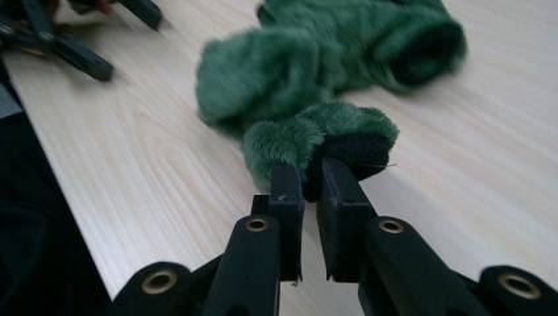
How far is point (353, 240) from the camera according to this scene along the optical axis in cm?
7.5

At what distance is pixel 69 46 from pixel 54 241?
0.538 feet

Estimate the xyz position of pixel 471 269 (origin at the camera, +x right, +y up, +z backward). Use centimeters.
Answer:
(10.3, -6.0, -15.2)

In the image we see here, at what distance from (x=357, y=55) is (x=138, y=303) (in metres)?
0.21

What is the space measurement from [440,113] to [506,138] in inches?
1.77

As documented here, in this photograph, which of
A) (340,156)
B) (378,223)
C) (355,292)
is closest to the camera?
(378,223)

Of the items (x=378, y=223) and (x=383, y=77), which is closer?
(x=378, y=223)

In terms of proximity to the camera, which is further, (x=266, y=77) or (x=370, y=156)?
(x=266, y=77)

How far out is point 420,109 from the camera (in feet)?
0.71

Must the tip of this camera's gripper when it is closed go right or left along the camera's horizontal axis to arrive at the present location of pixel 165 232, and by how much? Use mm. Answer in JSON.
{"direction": "left", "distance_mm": 78}

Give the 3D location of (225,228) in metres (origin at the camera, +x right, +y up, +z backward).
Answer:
(-0.032, -0.043, -0.173)

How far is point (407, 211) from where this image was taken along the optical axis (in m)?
0.17

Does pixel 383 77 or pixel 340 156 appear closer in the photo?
pixel 340 156

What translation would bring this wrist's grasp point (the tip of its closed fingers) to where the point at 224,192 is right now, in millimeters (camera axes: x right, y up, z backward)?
(-44, -16, -75)

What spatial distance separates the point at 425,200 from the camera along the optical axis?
0.575ft

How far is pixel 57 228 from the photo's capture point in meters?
0.26

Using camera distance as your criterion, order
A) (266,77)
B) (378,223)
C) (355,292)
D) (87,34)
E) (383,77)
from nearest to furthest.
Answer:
(378,223) < (355,292) < (266,77) < (383,77) < (87,34)

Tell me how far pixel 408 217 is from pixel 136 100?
0.23m

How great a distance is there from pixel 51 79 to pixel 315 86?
24.7 cm

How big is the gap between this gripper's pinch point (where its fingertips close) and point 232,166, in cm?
9.5

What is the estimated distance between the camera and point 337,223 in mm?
75

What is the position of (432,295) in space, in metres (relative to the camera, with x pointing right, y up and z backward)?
(0.026, -0.024, -0.049)

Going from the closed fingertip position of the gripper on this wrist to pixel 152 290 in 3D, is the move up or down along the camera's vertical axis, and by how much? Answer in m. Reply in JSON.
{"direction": "down", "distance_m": 0.019}

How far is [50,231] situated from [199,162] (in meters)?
0.16

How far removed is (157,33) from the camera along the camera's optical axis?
0.974 feet

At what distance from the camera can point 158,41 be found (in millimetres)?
288

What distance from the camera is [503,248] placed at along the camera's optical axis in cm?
15.7
